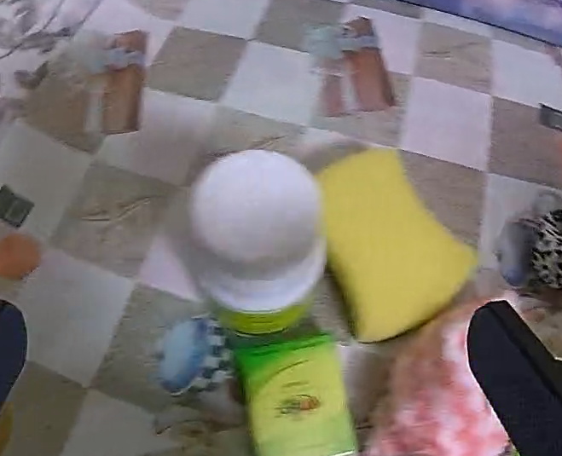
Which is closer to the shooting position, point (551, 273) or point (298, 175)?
point (298, 175)

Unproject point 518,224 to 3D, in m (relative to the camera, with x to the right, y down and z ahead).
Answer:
(0.149, 0.002, 0.306)

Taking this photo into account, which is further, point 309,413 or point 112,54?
point 112,54

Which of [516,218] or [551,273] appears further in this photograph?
[516,218]

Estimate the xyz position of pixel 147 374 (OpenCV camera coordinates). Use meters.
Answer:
(-0.069, 0.079, 0.265)

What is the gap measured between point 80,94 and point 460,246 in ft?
0.86

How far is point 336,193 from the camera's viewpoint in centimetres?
28.2

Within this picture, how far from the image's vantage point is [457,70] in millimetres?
361

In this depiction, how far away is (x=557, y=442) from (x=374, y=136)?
0.904 feet

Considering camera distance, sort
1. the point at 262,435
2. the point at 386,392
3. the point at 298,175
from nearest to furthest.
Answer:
the point at 298,175 → the point at 262,435 → the point at 386,392

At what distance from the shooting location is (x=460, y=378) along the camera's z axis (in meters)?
0.22

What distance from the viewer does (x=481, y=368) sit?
10.8 centimetres

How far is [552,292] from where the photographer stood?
0.29m

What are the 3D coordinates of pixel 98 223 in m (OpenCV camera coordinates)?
(-0.109, -0.001, 0.302)

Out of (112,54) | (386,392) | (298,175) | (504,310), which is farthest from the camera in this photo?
(112,54)

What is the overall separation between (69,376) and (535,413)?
0.24 m

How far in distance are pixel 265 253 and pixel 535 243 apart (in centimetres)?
19.8

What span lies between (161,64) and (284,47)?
0.09 m

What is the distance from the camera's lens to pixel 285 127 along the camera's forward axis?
0.34m

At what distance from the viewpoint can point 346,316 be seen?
28.2 centimetres

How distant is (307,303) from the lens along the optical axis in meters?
0.24

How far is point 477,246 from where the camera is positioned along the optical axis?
30.0 cm

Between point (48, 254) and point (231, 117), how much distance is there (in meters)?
0.15
